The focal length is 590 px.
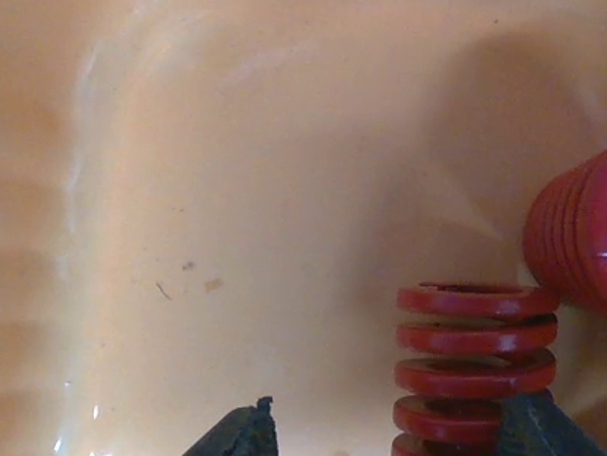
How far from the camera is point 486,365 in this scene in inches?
3.80

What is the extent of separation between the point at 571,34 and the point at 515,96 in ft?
0.057

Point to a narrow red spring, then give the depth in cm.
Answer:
(470,399), 9.5 cm

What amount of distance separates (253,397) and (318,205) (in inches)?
1.77

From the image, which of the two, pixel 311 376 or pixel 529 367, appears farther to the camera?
pixel 311 376

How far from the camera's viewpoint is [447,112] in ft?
0.406

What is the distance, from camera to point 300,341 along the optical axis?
5.13 inches

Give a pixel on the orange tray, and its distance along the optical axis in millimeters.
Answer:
(191, 96), 135 millimeters

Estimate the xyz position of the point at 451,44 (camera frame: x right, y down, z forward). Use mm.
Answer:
(32, -39, 123)

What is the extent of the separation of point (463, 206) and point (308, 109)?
0.040 m

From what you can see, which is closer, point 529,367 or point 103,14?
point 529,367

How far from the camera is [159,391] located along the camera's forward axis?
0.447ft

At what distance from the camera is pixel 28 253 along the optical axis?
0.425 feet

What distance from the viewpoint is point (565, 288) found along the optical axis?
9.3cm

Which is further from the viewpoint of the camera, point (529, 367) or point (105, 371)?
point (105, 371)

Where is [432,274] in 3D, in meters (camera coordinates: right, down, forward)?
(0.028, 0.010, 0.124)

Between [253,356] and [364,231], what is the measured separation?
3.7 centimetres

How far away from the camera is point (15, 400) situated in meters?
0.131

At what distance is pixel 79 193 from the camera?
139 millimetres
